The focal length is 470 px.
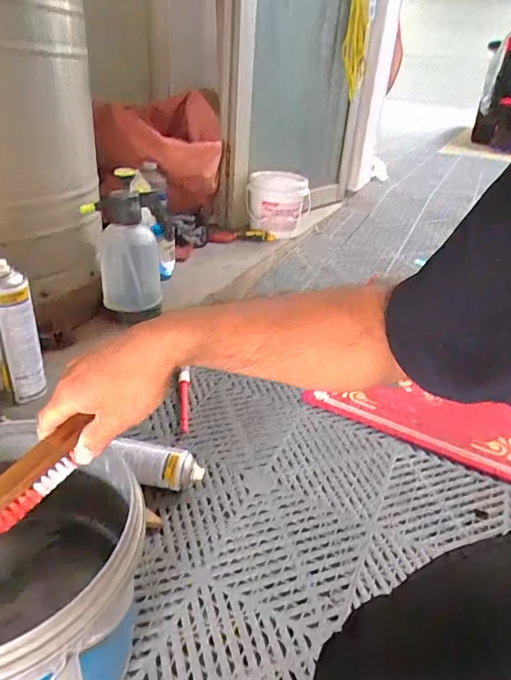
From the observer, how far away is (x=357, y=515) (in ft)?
2.535

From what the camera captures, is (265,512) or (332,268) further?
(332,268)

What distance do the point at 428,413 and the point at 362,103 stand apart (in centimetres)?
152.4

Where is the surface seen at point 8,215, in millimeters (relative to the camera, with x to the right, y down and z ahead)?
(-415, -210, 793)

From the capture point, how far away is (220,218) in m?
1.587

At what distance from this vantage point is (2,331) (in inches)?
28.07

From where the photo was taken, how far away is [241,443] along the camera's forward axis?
87.9 centimetres

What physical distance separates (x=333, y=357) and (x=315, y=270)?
1107 millimetres

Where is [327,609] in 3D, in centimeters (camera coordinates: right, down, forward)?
(9.8, 36.8, 64.3)

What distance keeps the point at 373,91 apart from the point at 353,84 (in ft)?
0.724

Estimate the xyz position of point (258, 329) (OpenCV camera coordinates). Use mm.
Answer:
(3, -9, 404)

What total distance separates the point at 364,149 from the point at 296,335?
1975mm

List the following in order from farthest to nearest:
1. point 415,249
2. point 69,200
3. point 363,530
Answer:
point 415,249
point 69,200
point 363,530

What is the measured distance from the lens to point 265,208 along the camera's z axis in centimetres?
148.4

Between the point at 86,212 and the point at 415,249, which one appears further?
the point at 415,249

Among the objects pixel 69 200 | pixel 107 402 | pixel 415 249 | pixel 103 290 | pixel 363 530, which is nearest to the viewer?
pixel 107 402

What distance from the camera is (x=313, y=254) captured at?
1.634m

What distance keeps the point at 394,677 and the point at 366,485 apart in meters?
0.592

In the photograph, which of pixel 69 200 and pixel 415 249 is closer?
pixel 69 200

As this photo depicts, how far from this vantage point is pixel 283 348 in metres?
0.409

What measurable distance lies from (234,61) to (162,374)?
147.5 cm

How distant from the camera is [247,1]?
56.10 inches

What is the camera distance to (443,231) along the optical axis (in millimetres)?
1891
